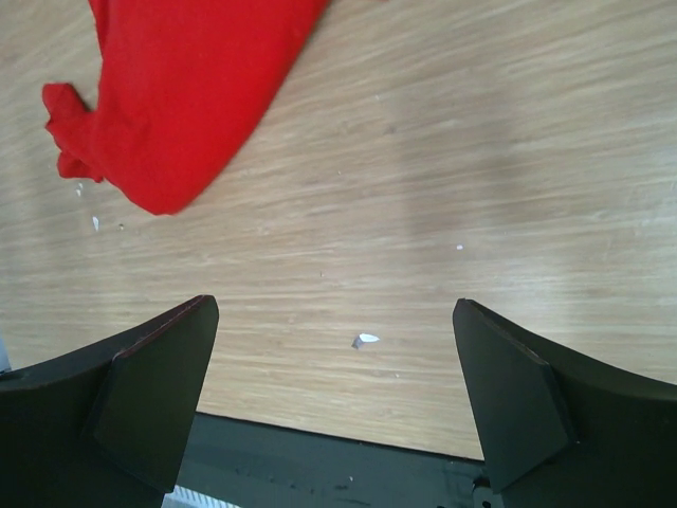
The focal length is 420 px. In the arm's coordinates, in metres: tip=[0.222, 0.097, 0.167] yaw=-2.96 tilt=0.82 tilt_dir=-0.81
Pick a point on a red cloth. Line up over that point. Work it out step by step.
Red cloth: pixel (194, 71)
Spot straight below the gripper: (449, 239)
Error right in the image ≈ -0.195 m
Error up in the image ≈ 0.116 m
Image right, in the arm's axes = (cos(yaw), sin(yaw)) = (cos(-2.96), sin(-2.96)) = (-0.984, -0.181)
Image up, in the arm's axes = (-sin(yaw), cos(yaw)) = (0.181, -0.984)
Move = error right × image right + error up × image up = -0.195 × (-0.984, -0.181) + 0.116 × (0.181, -0.984) = (0.213, -0.079) m
Target = tip + move = (0.222, 0.097) + (0.213, -0.079) = (0.435, 0.018) m
Distance to move = √(0.213² + (-0.079)²) = 0.227 m
Lined up before moving (within 0.02 m)? 0.227 ≥ 0.02, so no
